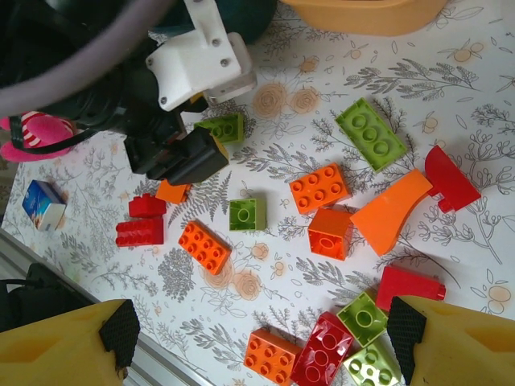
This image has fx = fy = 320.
Would the gripper still be short of the orange lego at (x=380, y=221) after advancing 11 inches in the direction it points? True or false?

False.

Along the approach axis only, how far from the fingertips to the green brick at (x=360, y=122)? Use a full sentence.

Only counting the approach direction, the green brick at (x=360, y=122) is forward of the fingertip plane by 8.4 inches.

Does the orange lego at (x=380, y=221) sit on the left-hand side of the gripper in this picture? True or false?

False.

What's the vertical misalignment between the gripper heading and the green brick at (x=360, y=122), seen in the wrist cam? Use a full sentence.

In the end effector frame, the vertical misalignment between the approach axis and the green brick at (x=360, y=122) is 0.4 inches up.

How far ahead of your fingertips is the red lego at (x=449, y=182), counting only the way the gripper faces? Use a full sentence.

The gripper's remaining advance to be level with the red lego at (x=449, y=182) is 5.4 inches.

